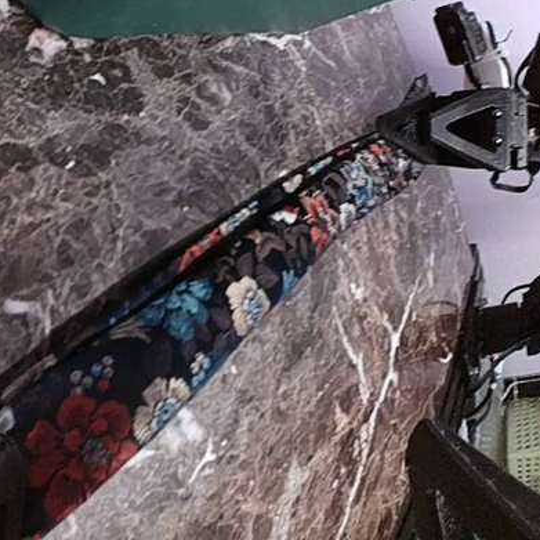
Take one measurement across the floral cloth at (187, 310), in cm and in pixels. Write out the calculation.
Real size ≈ 4.1 cm
Edges: (145, 266), (228, 354)
Size in the image = √((228 − 145)² + (354 − 266)²) = 121 px
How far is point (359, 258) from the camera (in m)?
0.288
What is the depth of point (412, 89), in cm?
54.9
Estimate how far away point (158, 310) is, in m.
0.141
